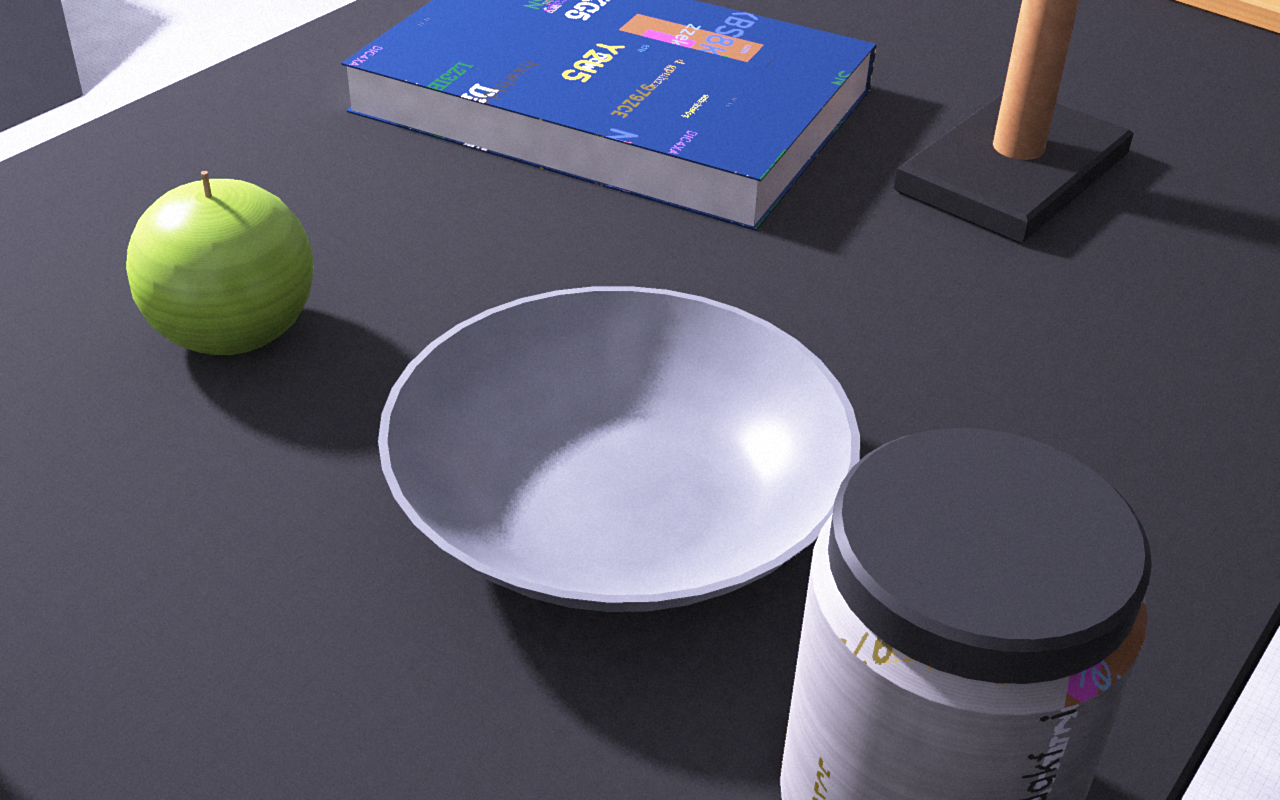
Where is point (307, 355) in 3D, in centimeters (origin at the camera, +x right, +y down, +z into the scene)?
(-13.2, -1.8, 58.7)

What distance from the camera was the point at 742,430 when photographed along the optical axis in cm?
54.4

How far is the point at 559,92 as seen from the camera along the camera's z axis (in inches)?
27.73

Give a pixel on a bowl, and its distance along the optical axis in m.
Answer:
[618, 446], 0.545 m

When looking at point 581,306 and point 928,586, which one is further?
point 581,306

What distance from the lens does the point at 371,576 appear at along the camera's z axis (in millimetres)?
497

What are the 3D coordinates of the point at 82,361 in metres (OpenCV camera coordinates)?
(-0.218, -0.015, 0.580)

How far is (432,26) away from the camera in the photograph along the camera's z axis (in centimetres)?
75.4

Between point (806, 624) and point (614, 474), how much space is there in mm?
163

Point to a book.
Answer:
[622, 93]

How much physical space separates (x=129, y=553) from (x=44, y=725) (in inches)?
2.85

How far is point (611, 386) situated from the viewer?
56.2cm

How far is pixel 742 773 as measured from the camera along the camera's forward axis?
440mm

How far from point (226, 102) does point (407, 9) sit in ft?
0.444

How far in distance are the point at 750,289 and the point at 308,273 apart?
0.184 meters

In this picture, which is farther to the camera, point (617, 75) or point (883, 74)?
point (883, 74)

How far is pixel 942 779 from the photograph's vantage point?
1.176ft

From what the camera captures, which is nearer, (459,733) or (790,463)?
(459,733)

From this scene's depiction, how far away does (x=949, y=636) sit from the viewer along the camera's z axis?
1.096 feet
